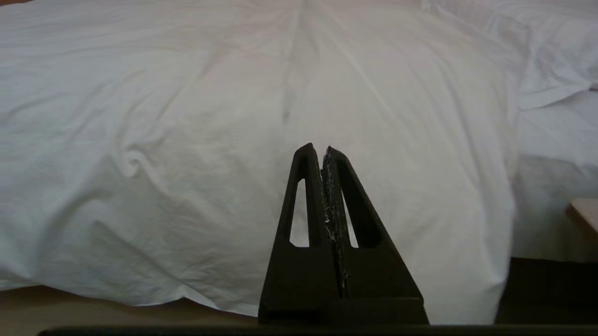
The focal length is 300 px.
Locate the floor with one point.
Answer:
(131, 316)

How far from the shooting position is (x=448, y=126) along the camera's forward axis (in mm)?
412

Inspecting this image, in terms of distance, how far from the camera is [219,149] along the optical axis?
1.516 feet

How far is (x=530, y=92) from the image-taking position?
507mm

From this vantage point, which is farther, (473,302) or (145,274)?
(145,274)

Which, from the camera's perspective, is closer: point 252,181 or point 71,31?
point 252,181

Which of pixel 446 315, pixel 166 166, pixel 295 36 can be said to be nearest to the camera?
pixel 446 315

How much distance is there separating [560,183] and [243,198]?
1.607 ft

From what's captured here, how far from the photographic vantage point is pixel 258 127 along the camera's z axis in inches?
17.97

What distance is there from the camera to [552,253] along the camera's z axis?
0.54 metres

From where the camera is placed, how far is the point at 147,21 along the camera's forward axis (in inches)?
34.84

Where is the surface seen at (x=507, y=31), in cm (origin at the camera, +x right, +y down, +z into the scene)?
(44.1, -29.0, 63.6)

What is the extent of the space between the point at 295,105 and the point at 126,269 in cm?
42.6

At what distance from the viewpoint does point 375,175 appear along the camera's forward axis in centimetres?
39.3

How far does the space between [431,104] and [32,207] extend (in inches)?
25.12

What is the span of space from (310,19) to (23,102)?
573 mm

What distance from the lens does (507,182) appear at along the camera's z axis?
0.39m

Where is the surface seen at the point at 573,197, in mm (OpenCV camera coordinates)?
(426, 46, 466)
